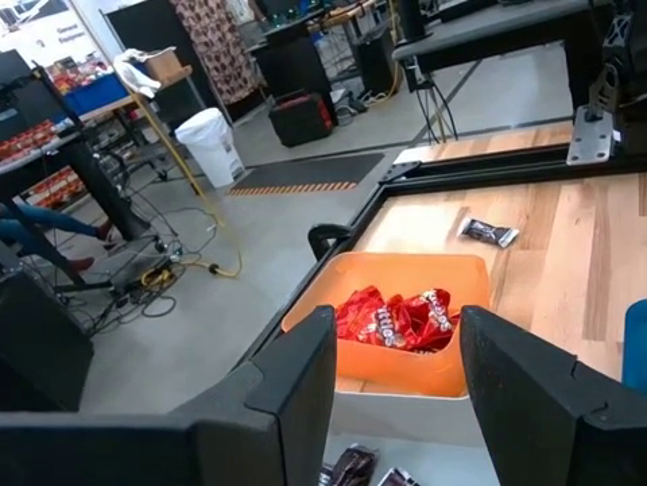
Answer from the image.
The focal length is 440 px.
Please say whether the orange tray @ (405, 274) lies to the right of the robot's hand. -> yes
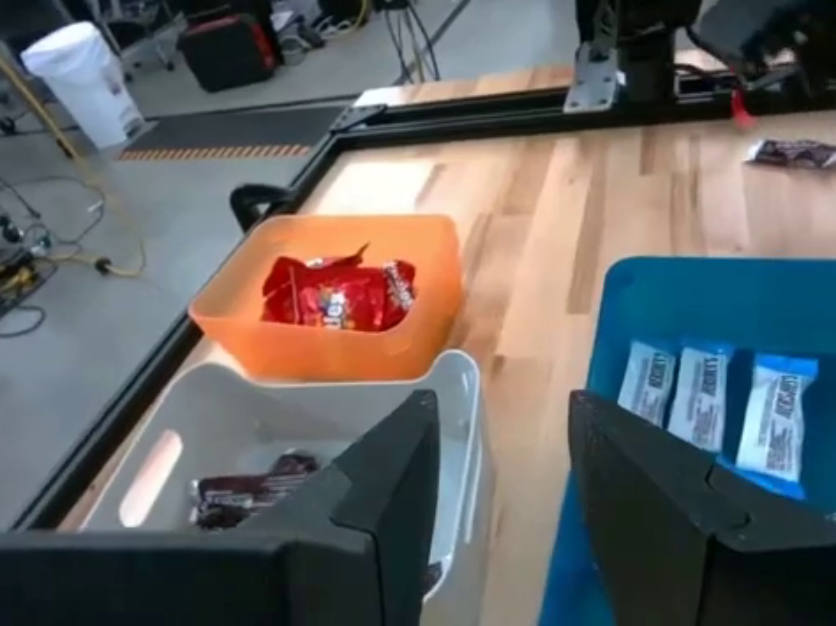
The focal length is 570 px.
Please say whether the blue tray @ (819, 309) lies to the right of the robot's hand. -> yes
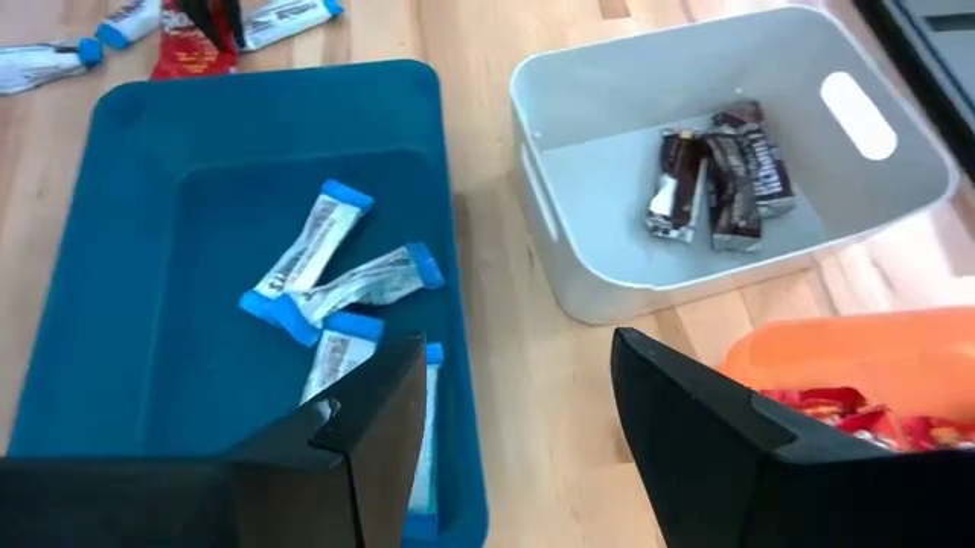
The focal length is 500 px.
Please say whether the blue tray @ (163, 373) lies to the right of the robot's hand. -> no
